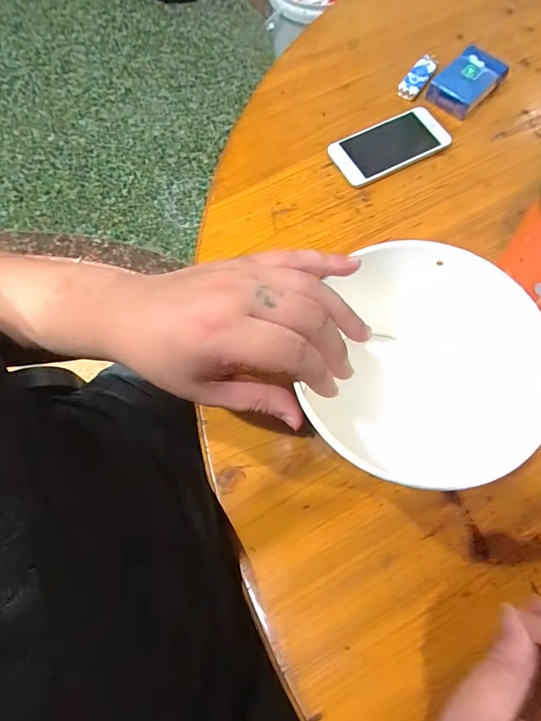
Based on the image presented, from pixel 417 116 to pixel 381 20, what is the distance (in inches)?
7.16

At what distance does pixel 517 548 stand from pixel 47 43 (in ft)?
7.308

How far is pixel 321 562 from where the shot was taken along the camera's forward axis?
34.0cm

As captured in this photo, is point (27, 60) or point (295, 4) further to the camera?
point (27, 60)

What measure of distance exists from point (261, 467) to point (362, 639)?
15.3 centimetres

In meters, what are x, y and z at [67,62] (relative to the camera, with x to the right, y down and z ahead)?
(-0.777, -1.139, 1.580)

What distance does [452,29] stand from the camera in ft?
1.781

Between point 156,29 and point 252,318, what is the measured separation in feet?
6.457

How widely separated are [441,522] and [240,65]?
5.749 ft

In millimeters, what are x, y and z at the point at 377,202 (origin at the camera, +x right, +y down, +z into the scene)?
(117, -173, 452)

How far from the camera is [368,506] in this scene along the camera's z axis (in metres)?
0.353

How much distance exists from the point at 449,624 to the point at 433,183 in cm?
43.0

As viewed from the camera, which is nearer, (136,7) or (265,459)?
(265,459)

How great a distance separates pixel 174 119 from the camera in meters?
1.476

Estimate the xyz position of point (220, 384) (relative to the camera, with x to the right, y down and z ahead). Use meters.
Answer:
(-0.031, 0.015, 0.256)

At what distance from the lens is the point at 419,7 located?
55.0 cm

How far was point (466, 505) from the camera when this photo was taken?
352mm

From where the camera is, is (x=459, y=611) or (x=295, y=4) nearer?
(x=459, y=611)

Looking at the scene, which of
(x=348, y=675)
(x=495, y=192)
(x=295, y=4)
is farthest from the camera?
(x=295, y=4)

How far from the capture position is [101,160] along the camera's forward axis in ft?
4.668

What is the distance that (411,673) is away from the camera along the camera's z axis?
1.036ft

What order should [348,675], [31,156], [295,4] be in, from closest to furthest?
[348,675] → [295,4] → [31,156]

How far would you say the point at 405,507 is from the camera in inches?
13.88
